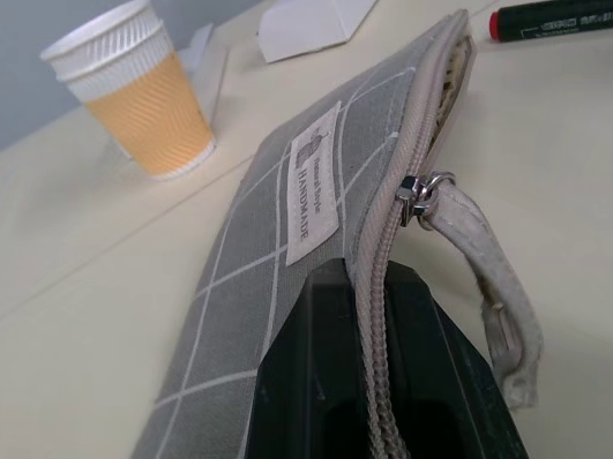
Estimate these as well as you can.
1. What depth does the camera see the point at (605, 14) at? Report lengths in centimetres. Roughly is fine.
It's about 24 centimetres away.
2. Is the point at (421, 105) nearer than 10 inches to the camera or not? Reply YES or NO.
YES
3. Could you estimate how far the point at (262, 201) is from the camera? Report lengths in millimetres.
171 millimetres from the camera.
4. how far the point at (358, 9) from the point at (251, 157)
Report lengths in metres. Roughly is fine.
Somewhere around 0.19 metres.
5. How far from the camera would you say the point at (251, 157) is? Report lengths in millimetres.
Close to 293 millimetres.
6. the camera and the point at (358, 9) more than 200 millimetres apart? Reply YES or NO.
YES
